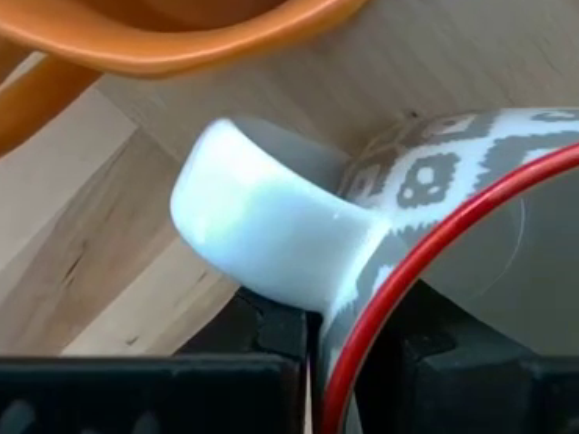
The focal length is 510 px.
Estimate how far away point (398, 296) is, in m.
0.061
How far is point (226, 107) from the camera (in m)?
0.164
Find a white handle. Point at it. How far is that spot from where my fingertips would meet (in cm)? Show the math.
Where the fingertips would meet: pixel (330, 257), depth ≈ 11.0 cm
White handle: pixel (265, 220), depth ≈ 6.7 cm
Forward = object depth - fingertip depth = 6.7 - 11.0 = -4.3 cm
Right of the fingertips ≈ -1.3 cm
Down from the fingertips ≈ -1.2 cm
Distance = √(forward² + right² + down²) = √((-4.3)² + (-1.3)² + (-1.2)²) = 4.6 cm
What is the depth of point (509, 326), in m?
0.128
